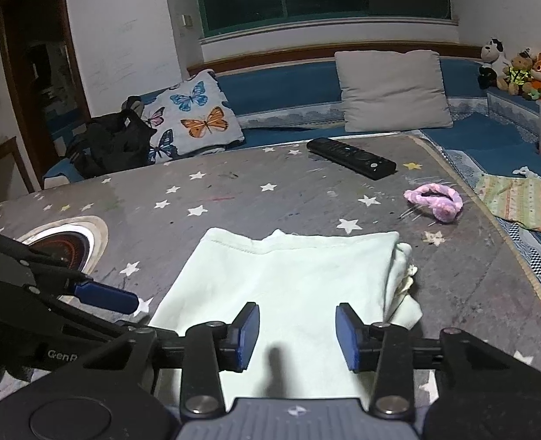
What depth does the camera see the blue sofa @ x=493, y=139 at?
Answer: 125.3 cm
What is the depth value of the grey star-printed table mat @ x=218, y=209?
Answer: 40.4 cm
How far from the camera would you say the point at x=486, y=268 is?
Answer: 23.2 cm
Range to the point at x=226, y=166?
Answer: 53.2 cm
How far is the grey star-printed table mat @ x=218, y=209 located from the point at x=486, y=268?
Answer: 31.0 cm
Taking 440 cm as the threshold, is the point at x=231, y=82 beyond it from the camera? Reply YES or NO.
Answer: NO
